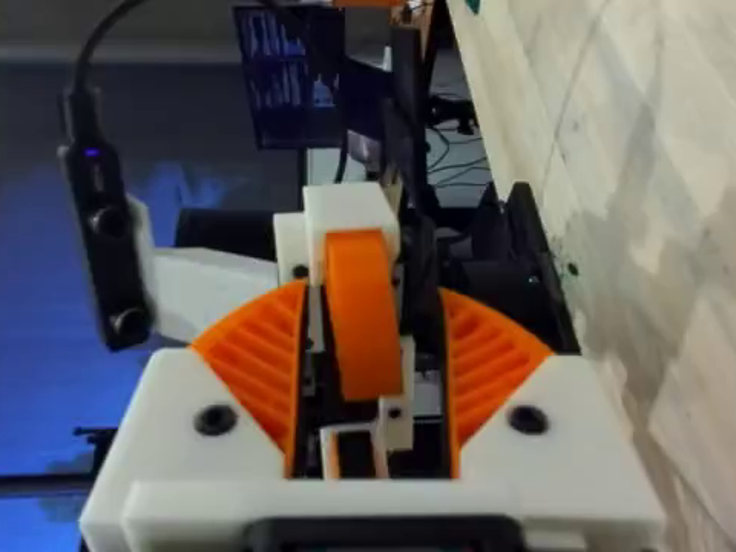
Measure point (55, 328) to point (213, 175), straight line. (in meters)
1.05 m
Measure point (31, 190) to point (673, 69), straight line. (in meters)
2.97 m
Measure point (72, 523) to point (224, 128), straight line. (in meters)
1.96 m
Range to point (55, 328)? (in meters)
2.44 m
